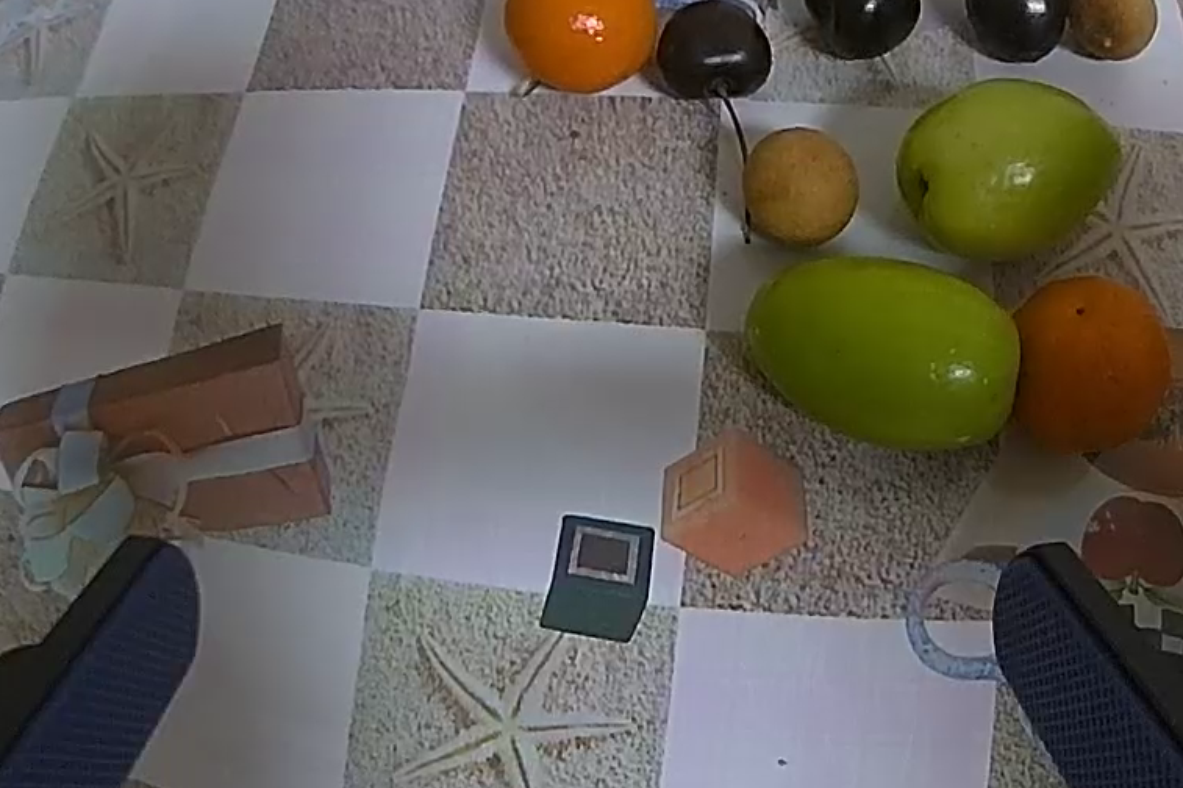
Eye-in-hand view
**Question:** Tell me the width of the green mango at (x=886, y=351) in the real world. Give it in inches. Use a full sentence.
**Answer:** For the green mango at (x=886, y=351), the width is 1.4 in.

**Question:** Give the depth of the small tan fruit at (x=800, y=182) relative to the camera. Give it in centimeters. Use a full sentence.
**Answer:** The estimated depth of the small tan fruit at (x=800, y=182) from the camera is 20.3 cm.

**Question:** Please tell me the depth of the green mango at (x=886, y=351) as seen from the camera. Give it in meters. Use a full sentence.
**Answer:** The green mango at (x=886, y=351) sits 0.175 m from the camera.

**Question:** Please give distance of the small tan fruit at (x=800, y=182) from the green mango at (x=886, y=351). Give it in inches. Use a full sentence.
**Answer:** The straight-line distance between the small tan fruit at (x=800, y=182) and the green mango at (x=886, y=351) is 1.8 in.

